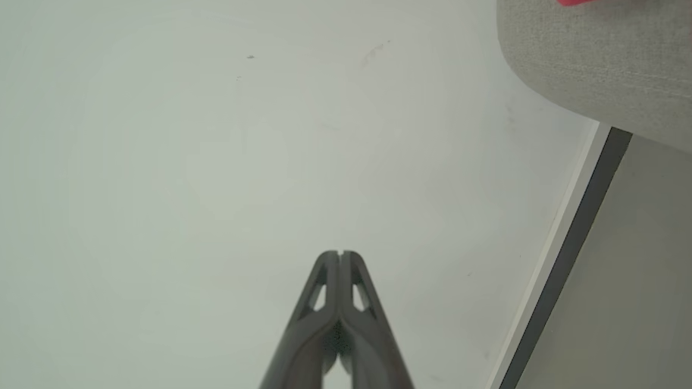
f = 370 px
I want to know how far the surface at (x=371, y=26) is from the camera. Give it in inches.
Answer: 20.3
How far into the scene is the surface at (x=195, y=76), counting from the camera? Give it in inches.
Answer: 20.7
Okay, the surface at (x=200, y=372) versus the surface at (x=266, y=7): which one's closer to the camera?
Answer: surface at (x=266, y=7)
Give me the range from the camera to the surface at (x=427, y=73). Give it in inches.
Answer: 21.2
